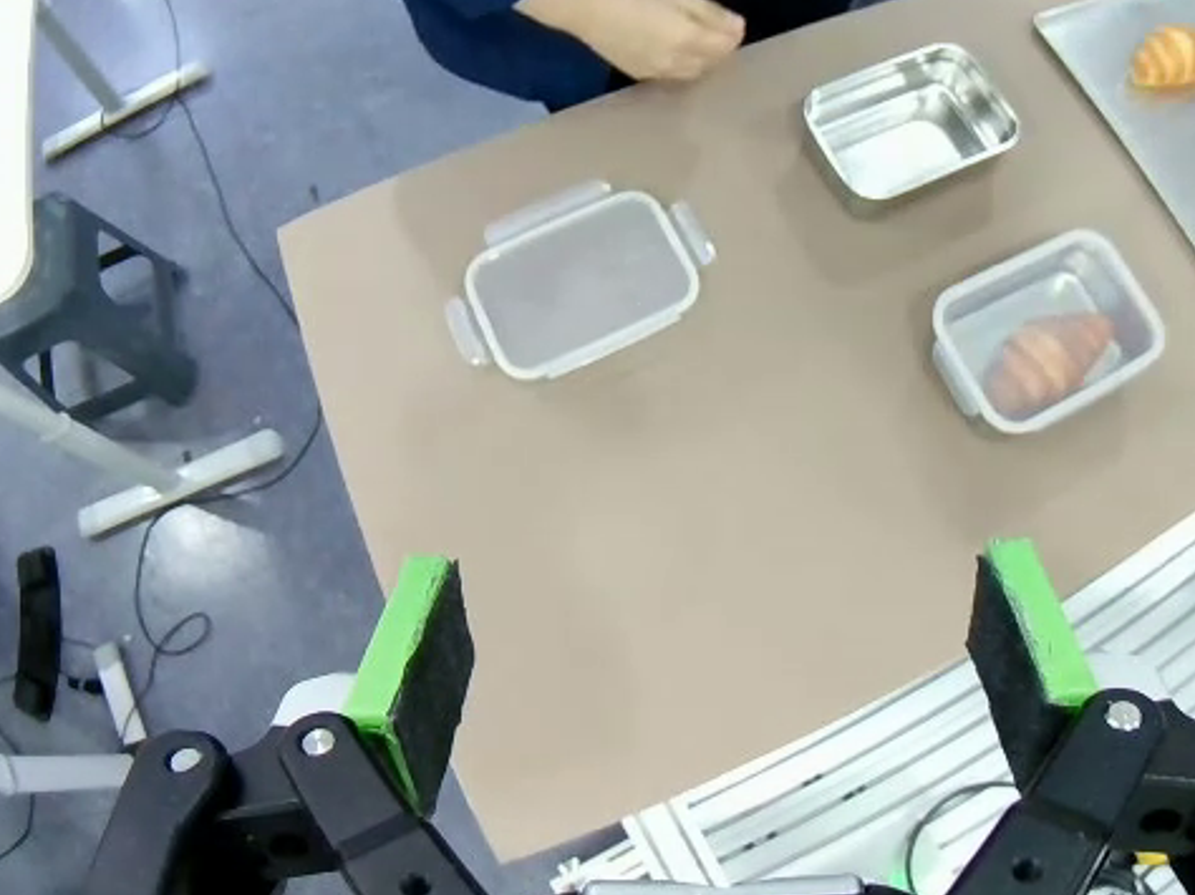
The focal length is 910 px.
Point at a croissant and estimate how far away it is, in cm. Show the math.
Position in the image: (1050, 356)
Opposite edges: (1026, 325), (1071, 392)
Span in pixels = √((1071 − 1026)² + (392 − 325)²) = 81 px
Actual span ≈ 6.8 cm
Depth = focal length × actual span / span in pixels = 910 × 6.8 / 81 = 76.4 cm
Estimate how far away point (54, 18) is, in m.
1.558
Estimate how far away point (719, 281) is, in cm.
79.0
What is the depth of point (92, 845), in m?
1.296
